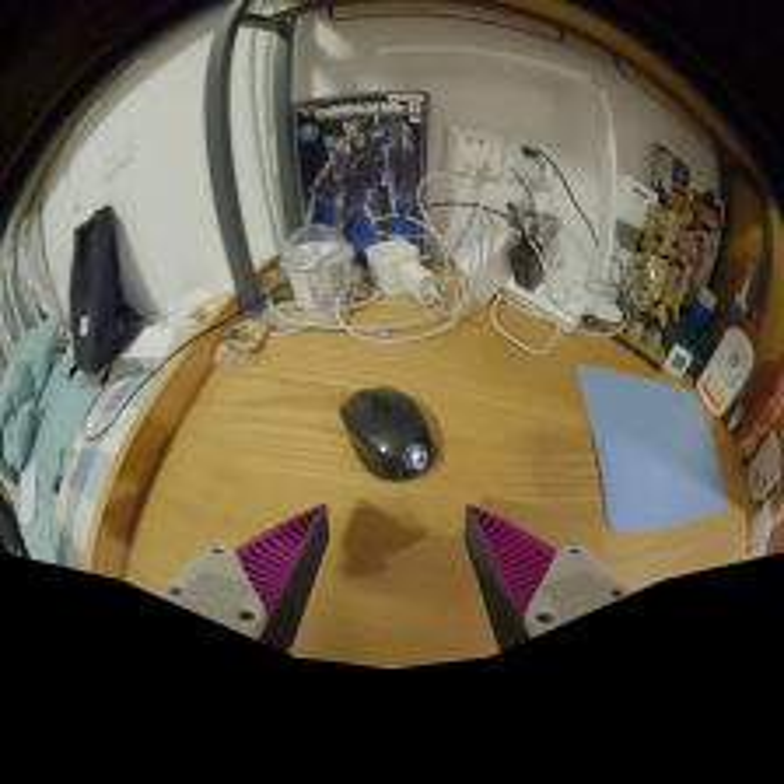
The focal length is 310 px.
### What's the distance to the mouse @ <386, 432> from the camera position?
I'd say 24 cm.

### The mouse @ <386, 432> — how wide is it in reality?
6 cm wide.

